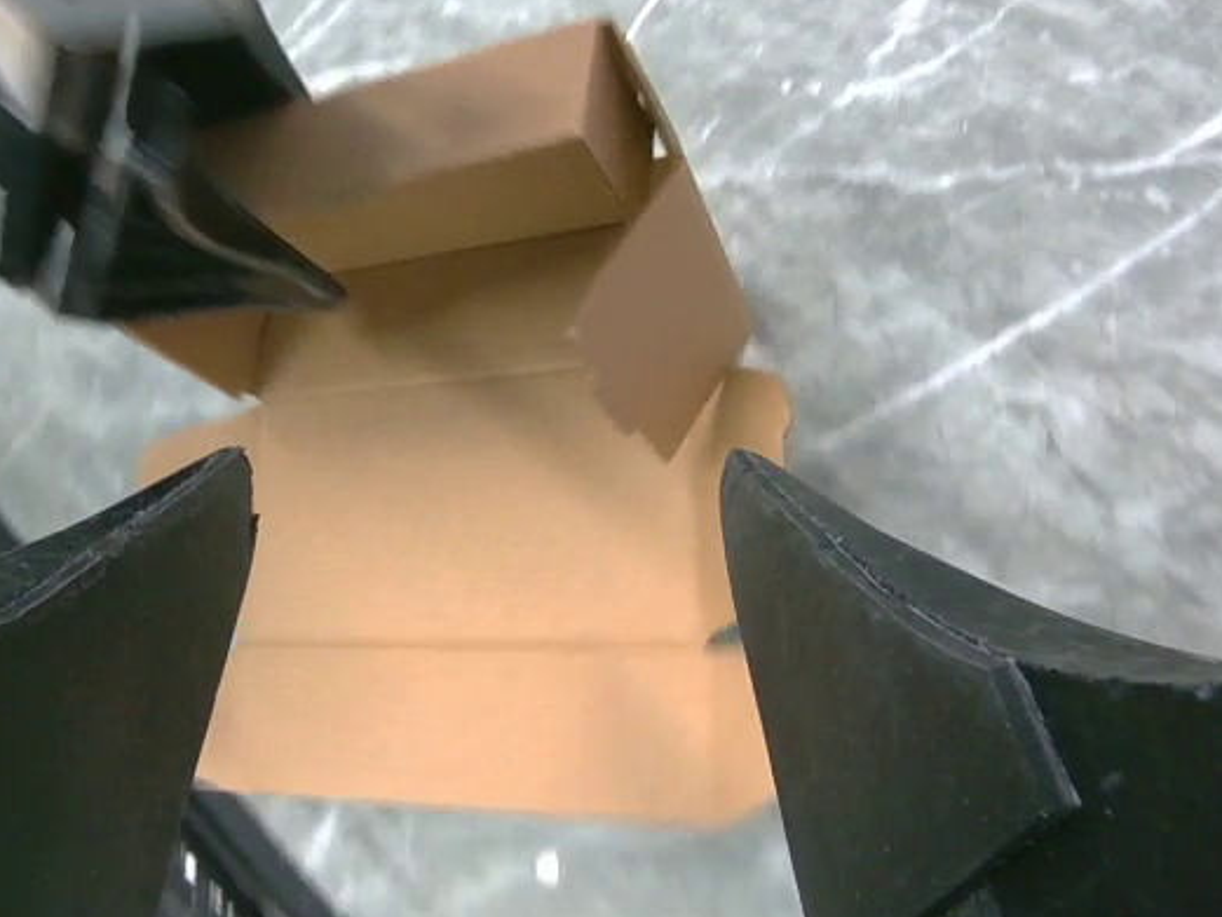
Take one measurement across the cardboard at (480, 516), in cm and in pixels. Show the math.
Real span: about 22.2 cm
Opposite edges: (401, 75), (534, 811)
Span in the image = sqrt((534 - 401)^2 + (811 - 75)^2) = 748 px
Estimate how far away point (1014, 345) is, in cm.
31.4
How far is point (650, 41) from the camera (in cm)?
38.0
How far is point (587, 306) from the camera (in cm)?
21.7
